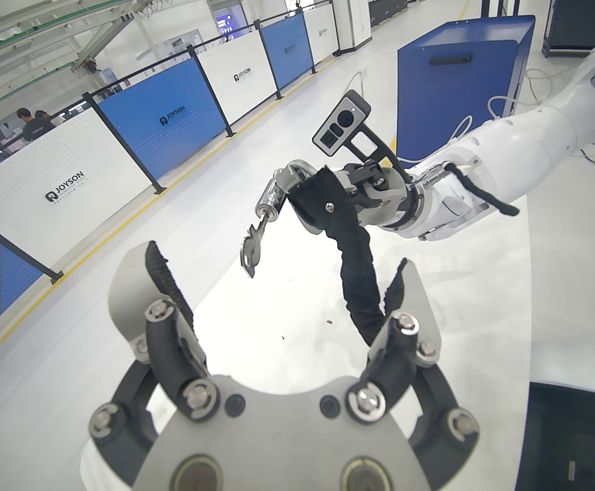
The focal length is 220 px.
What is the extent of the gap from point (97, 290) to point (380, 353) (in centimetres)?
231.0

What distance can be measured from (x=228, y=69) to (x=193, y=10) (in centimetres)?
251.2

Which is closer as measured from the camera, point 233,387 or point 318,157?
point 233,387

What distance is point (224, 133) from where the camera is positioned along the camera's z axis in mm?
3454

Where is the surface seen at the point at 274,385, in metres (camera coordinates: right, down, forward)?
(-0.016, 0.230, 0.371)

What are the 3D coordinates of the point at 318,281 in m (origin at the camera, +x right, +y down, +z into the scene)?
(0.075, 0.071, 0.486)

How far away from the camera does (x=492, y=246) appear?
0.413 m

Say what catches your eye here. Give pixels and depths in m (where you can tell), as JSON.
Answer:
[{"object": "lock", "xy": [272, 192], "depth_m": 0.171}, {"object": "key", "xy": [250, 246]}]

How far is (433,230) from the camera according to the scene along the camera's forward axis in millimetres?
281

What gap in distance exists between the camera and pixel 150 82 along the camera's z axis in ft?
7.797

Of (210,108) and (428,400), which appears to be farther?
(210,108)

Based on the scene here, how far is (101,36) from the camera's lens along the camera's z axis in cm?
335.7

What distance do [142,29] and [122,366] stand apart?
17.743ft

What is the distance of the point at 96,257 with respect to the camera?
211.0 centimetres

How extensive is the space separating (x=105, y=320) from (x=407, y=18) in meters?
7.432

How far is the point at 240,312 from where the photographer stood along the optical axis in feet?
1.616

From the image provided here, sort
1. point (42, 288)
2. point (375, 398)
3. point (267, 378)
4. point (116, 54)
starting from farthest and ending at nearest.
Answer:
1. point (116, 54)
2. point (42, 288)
3. point (267, 378)
4. point (375, 398)

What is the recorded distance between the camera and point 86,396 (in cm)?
114.7
